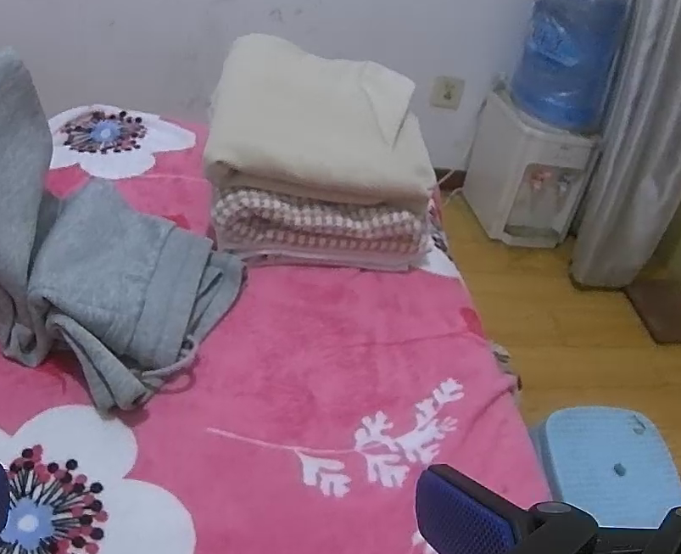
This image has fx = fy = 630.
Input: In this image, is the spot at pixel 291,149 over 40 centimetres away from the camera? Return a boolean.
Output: true
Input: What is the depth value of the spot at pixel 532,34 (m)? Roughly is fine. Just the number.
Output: 1.55
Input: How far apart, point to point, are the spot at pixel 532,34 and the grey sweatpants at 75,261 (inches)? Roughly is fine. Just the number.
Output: 55
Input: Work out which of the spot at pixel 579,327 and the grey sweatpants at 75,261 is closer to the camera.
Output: grey sweatpants at 75,261
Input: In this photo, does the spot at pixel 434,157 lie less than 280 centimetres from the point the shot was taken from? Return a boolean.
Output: true
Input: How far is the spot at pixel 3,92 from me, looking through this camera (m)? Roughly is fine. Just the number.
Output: 0.53
